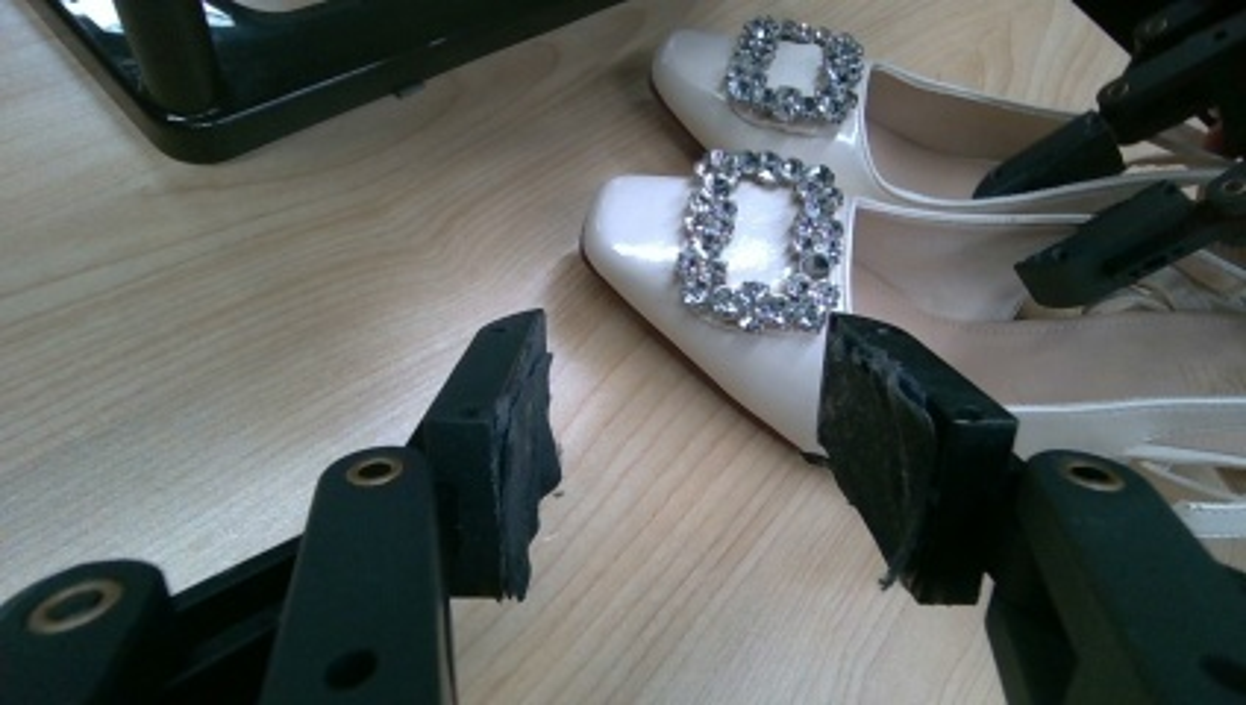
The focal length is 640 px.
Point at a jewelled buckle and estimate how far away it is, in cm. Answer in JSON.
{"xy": [771, 104], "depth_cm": 19.6}
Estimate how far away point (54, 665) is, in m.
0.048
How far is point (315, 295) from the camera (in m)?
0.162
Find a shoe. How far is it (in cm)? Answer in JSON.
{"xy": [909, 136], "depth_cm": 25.4}
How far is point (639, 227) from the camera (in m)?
0.168
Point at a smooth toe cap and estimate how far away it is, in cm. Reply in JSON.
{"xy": [762, 368], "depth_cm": 16.4}
